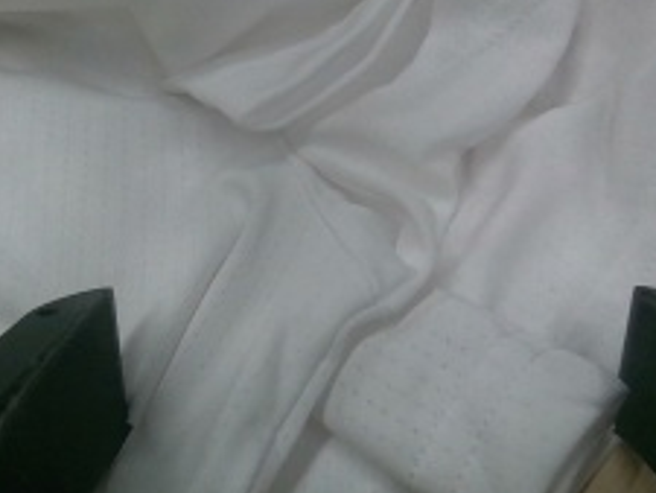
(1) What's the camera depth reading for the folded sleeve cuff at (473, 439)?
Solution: I'd estimate 3.8 inches.
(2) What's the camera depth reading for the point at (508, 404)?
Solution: I'd estimate 3.6 inches.
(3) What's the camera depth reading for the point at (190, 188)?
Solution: I'd estimate 4.5 inches.
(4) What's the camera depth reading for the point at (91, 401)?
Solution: I'd estimate 3.1 inches.
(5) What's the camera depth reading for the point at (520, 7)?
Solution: I'd estimate 5.6 inches.
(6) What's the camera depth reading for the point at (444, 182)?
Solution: I'd estimate 4.3 inches.
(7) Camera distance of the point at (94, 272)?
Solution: That's 4.1 inches.
